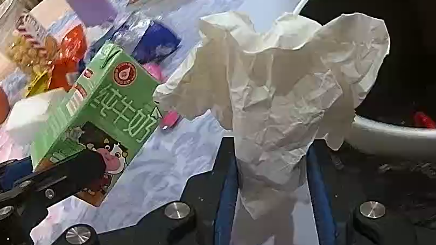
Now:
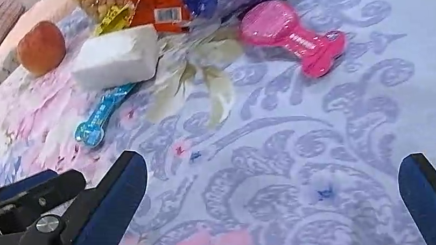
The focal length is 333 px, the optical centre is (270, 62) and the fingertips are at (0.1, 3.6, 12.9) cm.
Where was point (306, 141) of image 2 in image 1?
[156, 179]
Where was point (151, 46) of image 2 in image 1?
[60, 107]
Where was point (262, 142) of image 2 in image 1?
[129, 181]
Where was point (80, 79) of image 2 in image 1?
[12, 137]
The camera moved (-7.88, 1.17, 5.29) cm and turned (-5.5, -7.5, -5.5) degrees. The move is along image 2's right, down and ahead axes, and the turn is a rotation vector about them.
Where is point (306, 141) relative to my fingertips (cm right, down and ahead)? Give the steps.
In image 1: (156, 179)
Lens distortion: too large to triangulate
Estimated depth ≈ 18.0 cm
Right of the camera = (x - centre x) * depth / focal length = (306 - 270) * 18.0 / 333 = 1.9 cm
Down from the camera = (y - centre y) * depth / focal length = (141 - 62) * 18.0 / 333 = 4.3 cm
From the fingertips = (right, down, depth) - fingertips = (1.9, 4.3, 18.0) - (0.1, 3.6, 12.9) = (1.8, 0.7, 5.1) cm
Would closing now pinch that exact spot? no
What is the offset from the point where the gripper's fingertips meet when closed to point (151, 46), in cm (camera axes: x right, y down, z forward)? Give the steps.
In image 1: (60, 107)
Lens distortion: too large to triangulate
Estimated depth ≈ 28.1 cm
Right of the camera ≈ -10.5 cm
Down from the camera ≈ -1.4 cm
From the fingertips = (right, down, depth) - fingertips = (-10.5, -1.4, 28.1) - (0.1, 3.6, 12.9) = (-10.6, -5.0, 15.2) cm
Would closing now pinch that exact spot? no
